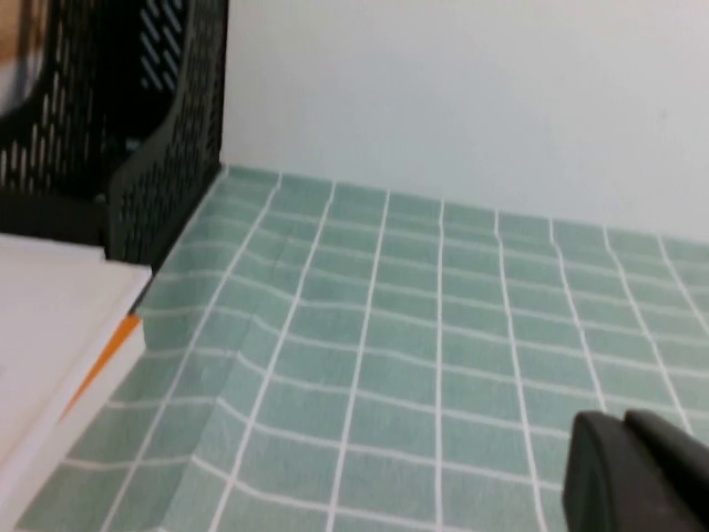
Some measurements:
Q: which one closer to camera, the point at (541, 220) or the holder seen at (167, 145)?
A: the holder seen at (167, 145)
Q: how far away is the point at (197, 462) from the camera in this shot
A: 30.8 cm
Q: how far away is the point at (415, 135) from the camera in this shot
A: 56.0 cm
